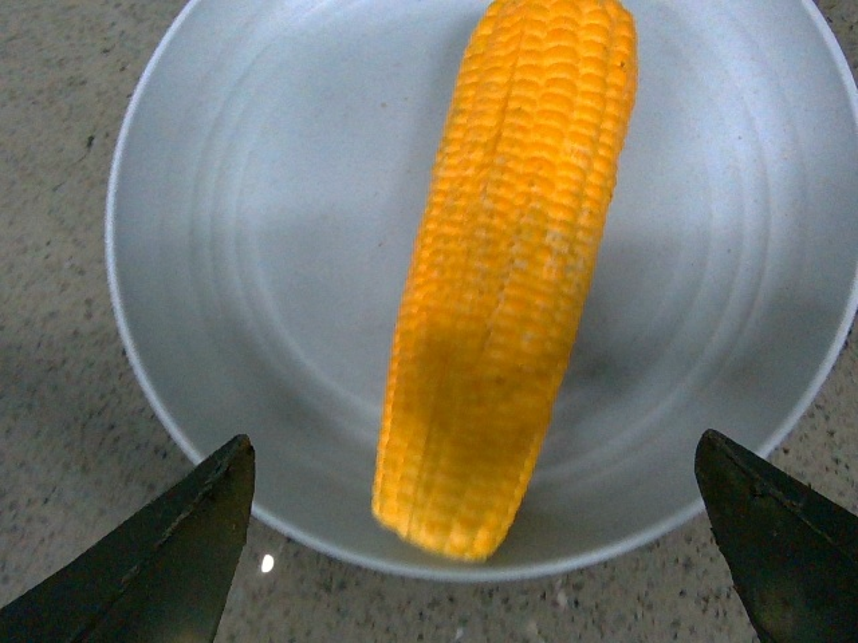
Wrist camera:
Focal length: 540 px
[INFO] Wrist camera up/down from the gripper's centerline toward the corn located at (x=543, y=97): Up
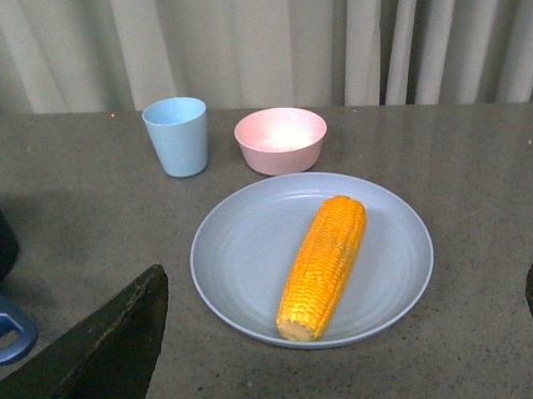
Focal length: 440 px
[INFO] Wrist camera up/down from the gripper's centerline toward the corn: Down
